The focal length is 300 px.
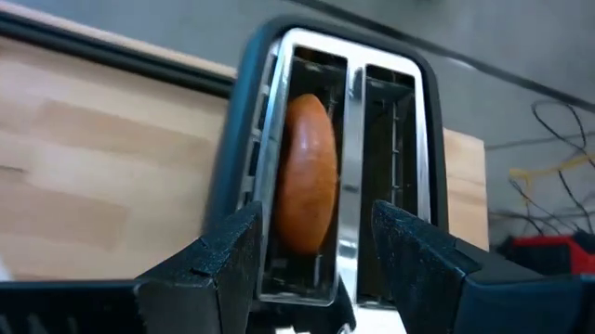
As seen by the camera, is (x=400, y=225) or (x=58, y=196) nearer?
(x=400, y=225)

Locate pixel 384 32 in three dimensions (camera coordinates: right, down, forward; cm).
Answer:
(46.7, -71.8, 161.3)

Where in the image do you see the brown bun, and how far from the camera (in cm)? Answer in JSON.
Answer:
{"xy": [307, 172], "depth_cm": 15.0}

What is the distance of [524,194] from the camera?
147.8cm

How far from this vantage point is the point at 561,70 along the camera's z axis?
1.877 m

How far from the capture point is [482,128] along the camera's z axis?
1575mm

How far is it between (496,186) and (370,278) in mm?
1615

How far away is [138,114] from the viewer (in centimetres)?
32.5

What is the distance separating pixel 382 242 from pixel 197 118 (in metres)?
0.291

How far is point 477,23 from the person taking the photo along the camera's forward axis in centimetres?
182.2

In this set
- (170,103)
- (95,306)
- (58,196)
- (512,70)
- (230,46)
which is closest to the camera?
(95,306)

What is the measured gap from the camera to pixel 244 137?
0.520 feet

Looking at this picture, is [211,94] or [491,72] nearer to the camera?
[211,94]

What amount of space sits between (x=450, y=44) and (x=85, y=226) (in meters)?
1.936

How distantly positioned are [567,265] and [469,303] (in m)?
1.278

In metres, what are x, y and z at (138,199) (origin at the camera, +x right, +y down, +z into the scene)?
(-0.157, 0.033, 0.300)

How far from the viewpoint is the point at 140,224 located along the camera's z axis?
0.294 metres

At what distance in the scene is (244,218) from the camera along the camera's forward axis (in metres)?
0.090
